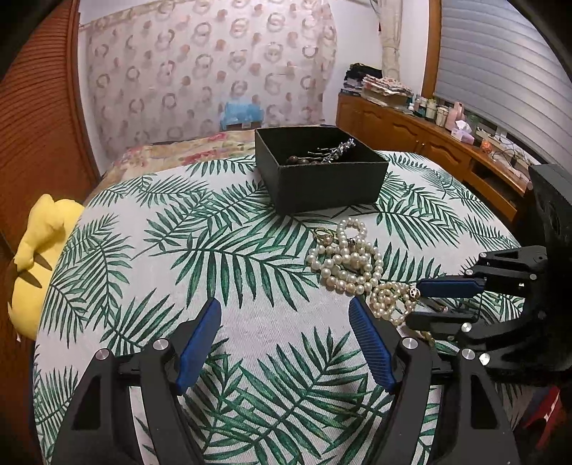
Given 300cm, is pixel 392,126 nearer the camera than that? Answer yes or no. Yes
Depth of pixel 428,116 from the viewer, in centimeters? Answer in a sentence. The depth at pixel 428,116 is 126.8cm.
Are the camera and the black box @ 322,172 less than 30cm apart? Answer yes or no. Yes
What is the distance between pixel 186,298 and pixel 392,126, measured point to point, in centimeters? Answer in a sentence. Going straight from pixel 186,298 to pixel 392,126 covers 175.7cm.
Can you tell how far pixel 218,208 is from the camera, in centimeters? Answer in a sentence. The depth at pixel 218,208 is 23.4cm.
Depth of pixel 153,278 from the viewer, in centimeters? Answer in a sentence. The depth at pixel 153,278 is 16.5cm.
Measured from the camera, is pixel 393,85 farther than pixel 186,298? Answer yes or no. Yes
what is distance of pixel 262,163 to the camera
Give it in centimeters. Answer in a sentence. The z-distance from the camera to pixel 262,163 is 25.5cm.
